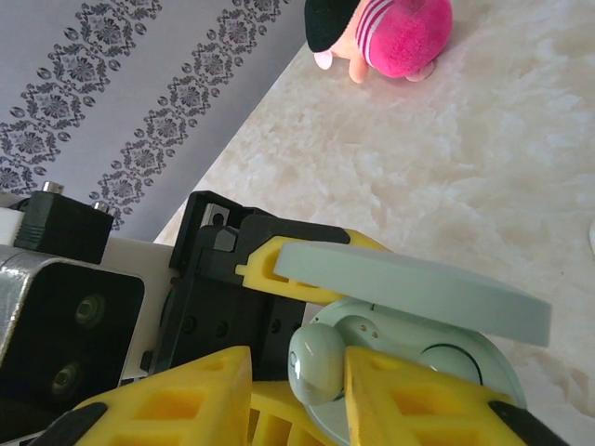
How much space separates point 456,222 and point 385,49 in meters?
0.190

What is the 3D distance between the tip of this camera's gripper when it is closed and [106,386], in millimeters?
61

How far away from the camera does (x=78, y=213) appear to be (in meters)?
0.104

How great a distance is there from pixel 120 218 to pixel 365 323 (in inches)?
23.06

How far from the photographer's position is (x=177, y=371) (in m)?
0.076

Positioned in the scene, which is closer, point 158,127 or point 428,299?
point 428,299

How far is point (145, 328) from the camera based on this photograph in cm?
13.8

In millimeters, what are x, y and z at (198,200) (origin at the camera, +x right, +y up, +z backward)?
(-42, 9, -151)

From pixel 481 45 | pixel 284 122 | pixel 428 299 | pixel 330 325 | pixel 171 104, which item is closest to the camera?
pixel 428 299

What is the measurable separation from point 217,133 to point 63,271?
0.549 metres

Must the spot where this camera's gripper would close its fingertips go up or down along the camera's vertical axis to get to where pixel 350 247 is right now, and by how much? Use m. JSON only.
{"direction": "up", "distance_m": 0.029}

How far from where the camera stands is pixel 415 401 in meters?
0.072

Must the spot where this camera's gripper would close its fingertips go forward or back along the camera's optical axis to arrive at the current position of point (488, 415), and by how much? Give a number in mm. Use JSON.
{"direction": "back", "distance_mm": 34}

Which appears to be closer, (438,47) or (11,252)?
(11,252)

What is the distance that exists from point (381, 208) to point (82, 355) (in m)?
0.294

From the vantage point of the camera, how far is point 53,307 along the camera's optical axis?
8.6 centimetres

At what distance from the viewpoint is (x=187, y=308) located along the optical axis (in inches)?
5.31

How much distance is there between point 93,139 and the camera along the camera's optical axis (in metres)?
0.515

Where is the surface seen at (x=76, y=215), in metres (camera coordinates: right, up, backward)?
(-0.064, 0.002, -0.103)

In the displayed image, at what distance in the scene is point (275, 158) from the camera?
48.1 cm

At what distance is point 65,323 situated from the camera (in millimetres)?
90

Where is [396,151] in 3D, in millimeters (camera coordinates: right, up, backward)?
(98, 72, -367)

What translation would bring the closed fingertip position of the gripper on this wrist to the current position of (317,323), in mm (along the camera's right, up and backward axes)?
(4, 8, -6)

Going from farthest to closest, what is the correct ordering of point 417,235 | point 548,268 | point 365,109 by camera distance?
point 365,109
point 417,235
point 548,268

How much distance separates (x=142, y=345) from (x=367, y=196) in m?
0.273

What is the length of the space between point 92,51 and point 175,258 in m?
0.453
